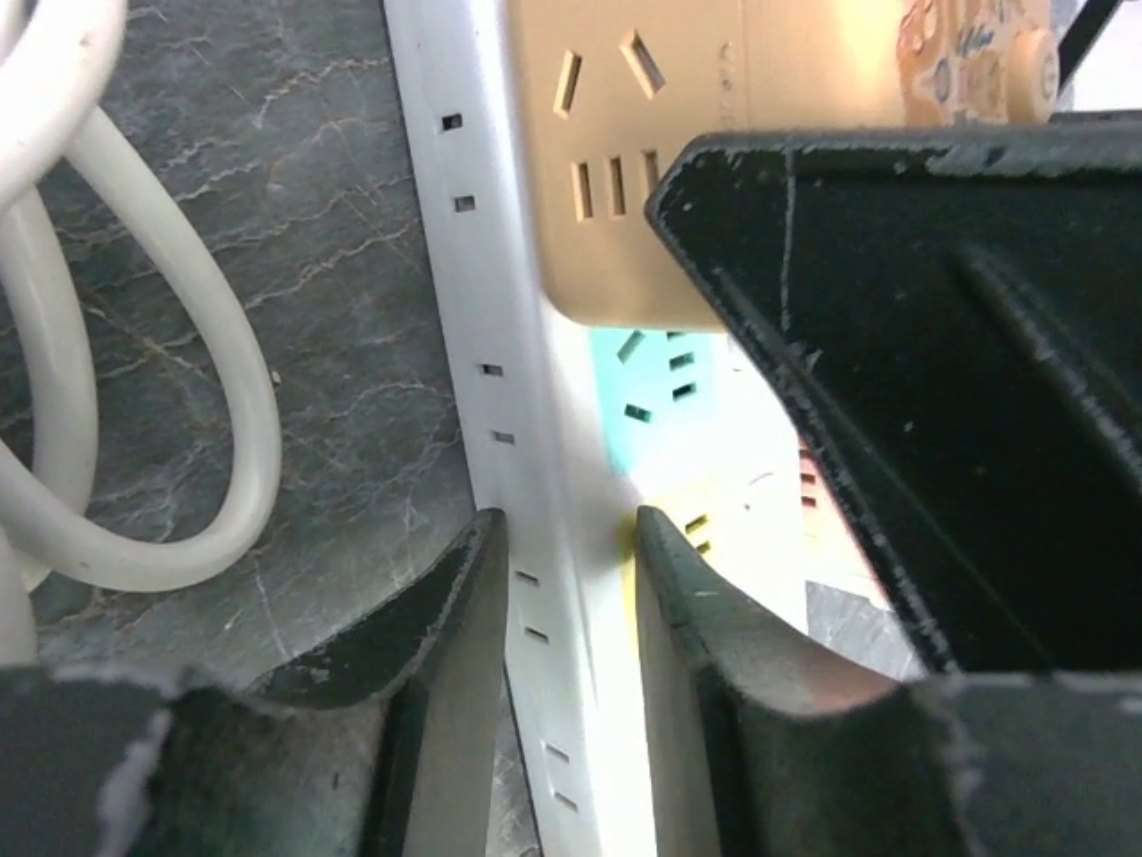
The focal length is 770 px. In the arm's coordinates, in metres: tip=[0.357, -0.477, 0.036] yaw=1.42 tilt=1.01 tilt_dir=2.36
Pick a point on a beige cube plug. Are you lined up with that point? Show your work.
Beige cube plug: at (648, 72)
Going straight down, the gripper lands at: (569, 527)
Error right in the picture ≈ -0.022 m (as if seen from straight overhead; perspective puts the point's pixel right of the landing spot)
Error up in the picture ≈ 0.070 m
Picture right, in the arm's axes = (cos(yaw), sin(yaw)) = (cos(1.42), sin(1.42)) = (0.150, 0.989)
Picture up, in the arm's axes = (-sin(yaw), cos(yaw)) = (-0.989, 0.150)
Move = error right * picture right + error up * picture up = -0.022 * (0.150, 0.989) + 0.070 * (-0.989, 0.150) = (-0.073, -0.011) m
Goal = tip + move = (0.357, -0.477) + (-0.073, -0.011) = (0.284, -0.488) m
Length of the move = sqrt((-0.073)^2 + (-0.011)^2) = 0.074 m
Lined up (within 0.02 m)? 0.074 >= 0.02, so no
